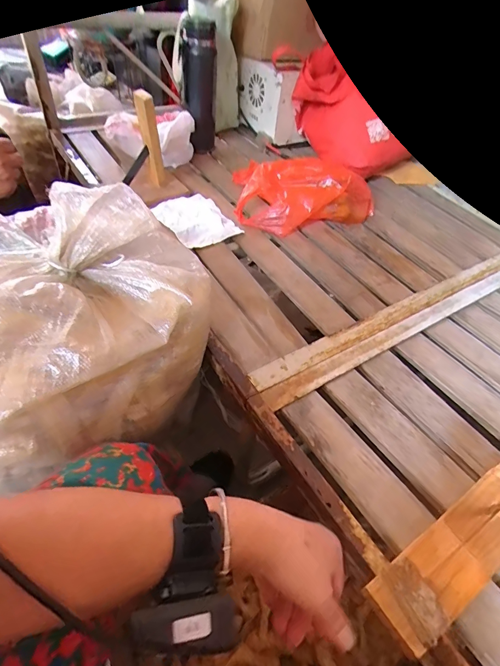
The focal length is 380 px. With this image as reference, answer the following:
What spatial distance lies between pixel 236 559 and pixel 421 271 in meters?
0.606

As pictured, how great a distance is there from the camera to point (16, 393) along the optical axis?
331mm

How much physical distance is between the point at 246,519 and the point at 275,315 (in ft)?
1.171

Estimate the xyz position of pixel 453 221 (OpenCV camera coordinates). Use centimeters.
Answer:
(45.7, -25.0, 84.2)

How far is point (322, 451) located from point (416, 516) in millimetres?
115

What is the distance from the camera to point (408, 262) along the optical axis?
0.719 metres

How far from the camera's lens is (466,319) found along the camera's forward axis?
632 millimetres

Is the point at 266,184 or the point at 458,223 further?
the point at 458,223

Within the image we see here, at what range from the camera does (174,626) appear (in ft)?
0.810

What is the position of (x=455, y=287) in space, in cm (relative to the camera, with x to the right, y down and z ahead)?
(37.4, -8.2, 68.4)

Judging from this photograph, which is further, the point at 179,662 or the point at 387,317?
the point at 387,317

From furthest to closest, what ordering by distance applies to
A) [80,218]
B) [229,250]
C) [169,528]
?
[229,250] → [80,218] → [169,528]

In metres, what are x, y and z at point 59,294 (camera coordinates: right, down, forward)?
(-0.184, -0.037, 0.363)

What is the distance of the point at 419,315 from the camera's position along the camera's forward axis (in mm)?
625

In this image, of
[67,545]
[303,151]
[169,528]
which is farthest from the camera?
[303,151]

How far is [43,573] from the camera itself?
23.1 cm

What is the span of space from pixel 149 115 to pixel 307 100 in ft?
1.445

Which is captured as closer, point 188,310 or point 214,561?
point 214,561

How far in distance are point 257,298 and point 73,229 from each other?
0.976 feet

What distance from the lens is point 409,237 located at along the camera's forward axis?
2.552 ft

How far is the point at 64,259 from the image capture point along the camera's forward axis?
1.318 ft

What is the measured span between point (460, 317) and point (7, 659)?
0.688 meters

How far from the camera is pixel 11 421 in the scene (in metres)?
0.342
